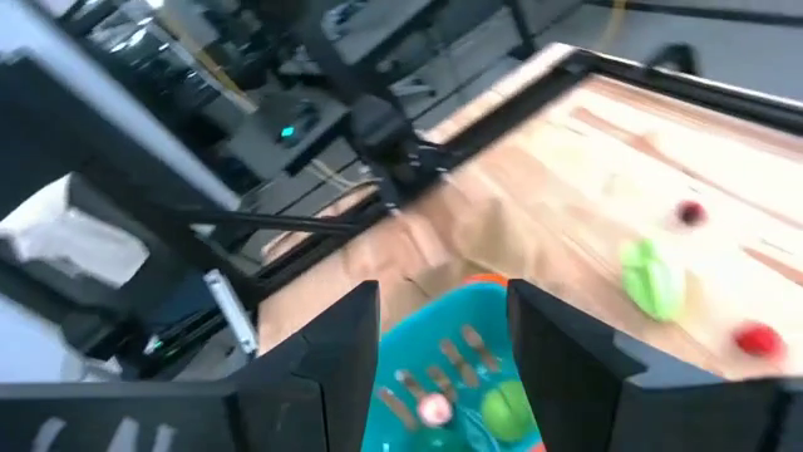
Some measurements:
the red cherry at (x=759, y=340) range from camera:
30.4 centimetres
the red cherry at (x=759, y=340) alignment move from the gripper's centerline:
right: 25.4 centimetres and down: 13.2 centimetres
